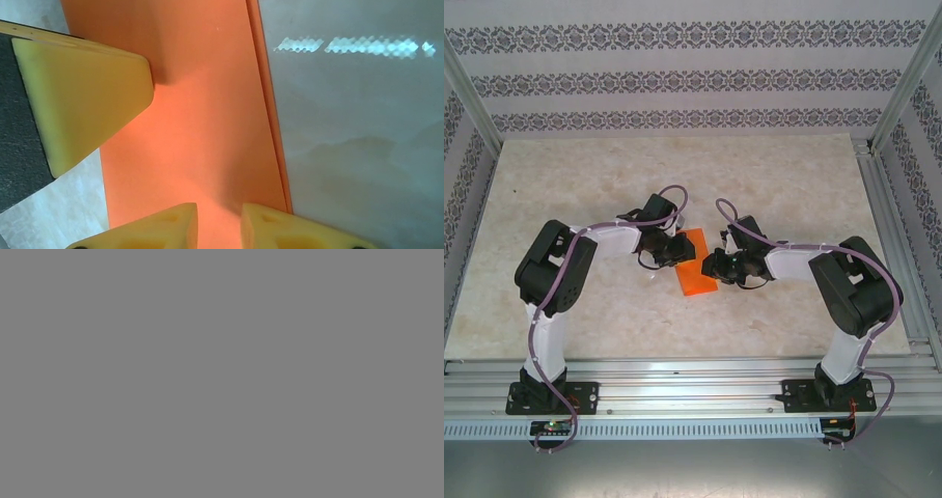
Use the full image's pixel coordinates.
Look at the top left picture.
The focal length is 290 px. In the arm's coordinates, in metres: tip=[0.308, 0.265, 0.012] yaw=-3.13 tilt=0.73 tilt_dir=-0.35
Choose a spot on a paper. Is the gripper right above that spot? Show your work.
Paper: at (191, 73)
Going straight down, the gripper lands at: (230, 210)
Error right in the image ≈ -0.014 m
Error up in the image ≈ 0.045 m
Image right, in the arm's axes = (cos(yaw), sin(yaw)) = (cos(-3.13), sin(-3.13)) = (-1.000, -0.012)
Image up, in the arm's axes = (-sin(yaw), cos(yaw)) = (0.012, -1.000)
Move = error right · image right + error up · image up = -0.014 · (-1.000, -0.012) + 0.045 · (0.012, -1.000) = (0.015, -0.045) m
Target = tip + move = (0.308, 0.265) + (0.015, -0.045) = (0.323, 0.220) m
Distance to move = √(0.015² + (-0.045)²) = 0.047 m
Lined up (within 0.02 m)? 0.047 ≥ 0.02, so no
